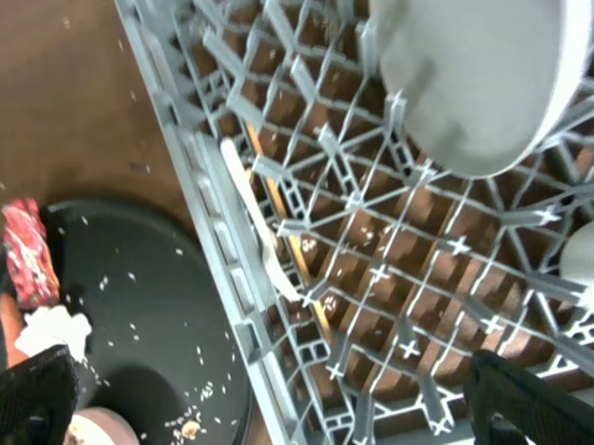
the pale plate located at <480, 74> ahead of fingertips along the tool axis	19.8 centimeters
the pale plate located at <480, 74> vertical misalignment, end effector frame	up 5.1 centimeters
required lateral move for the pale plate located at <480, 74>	right
